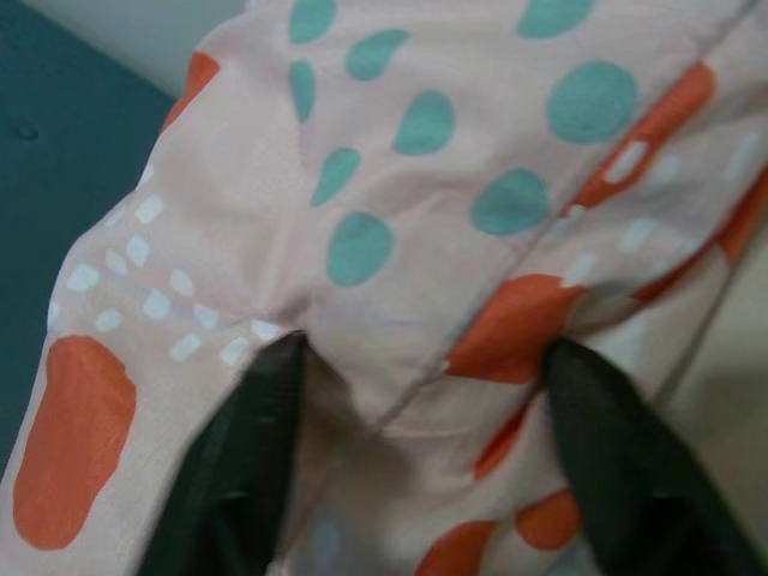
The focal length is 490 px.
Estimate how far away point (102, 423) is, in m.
0.117
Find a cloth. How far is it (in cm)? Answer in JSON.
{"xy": [421, 217], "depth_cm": 9.1}
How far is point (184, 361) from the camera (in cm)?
11.8
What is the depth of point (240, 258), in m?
0.121
